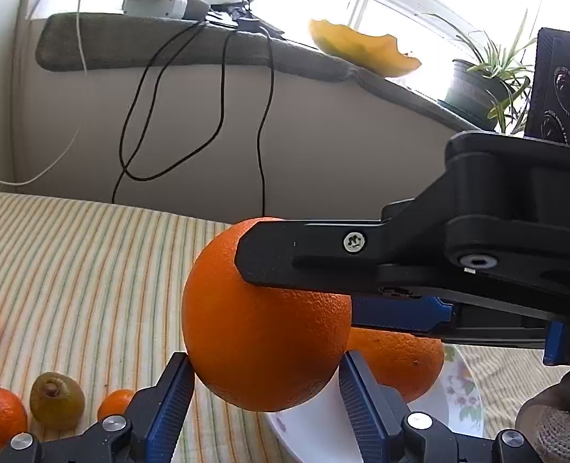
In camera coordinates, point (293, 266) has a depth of 88 mm.
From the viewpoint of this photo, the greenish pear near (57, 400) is 122 mm away.
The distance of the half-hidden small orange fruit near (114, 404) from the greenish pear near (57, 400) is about 32 mm.
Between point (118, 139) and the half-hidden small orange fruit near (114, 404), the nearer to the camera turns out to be the half-hidden small orange fruit near (114, 404).
